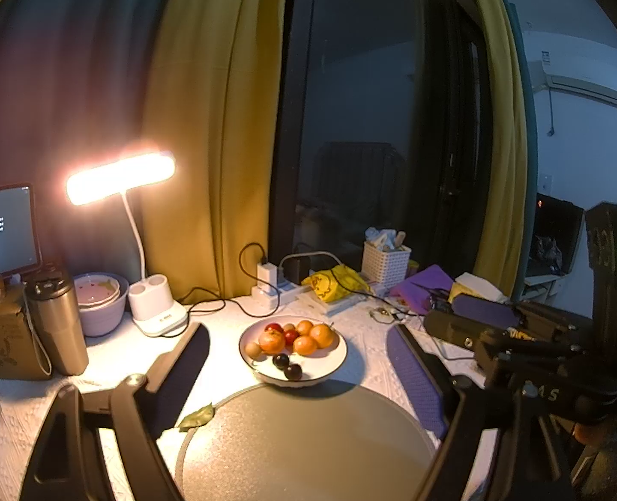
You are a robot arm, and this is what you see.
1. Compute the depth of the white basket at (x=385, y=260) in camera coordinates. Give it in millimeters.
About 631mm
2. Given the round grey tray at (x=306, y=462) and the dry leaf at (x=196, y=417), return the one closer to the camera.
The round grey tray
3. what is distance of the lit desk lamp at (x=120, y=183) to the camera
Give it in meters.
About 0.273m
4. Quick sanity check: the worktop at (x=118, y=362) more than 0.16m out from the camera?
Yes
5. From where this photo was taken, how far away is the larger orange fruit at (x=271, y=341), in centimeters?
About 40.3cm
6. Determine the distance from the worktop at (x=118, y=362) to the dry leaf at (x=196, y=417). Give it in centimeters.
About 17.8cm
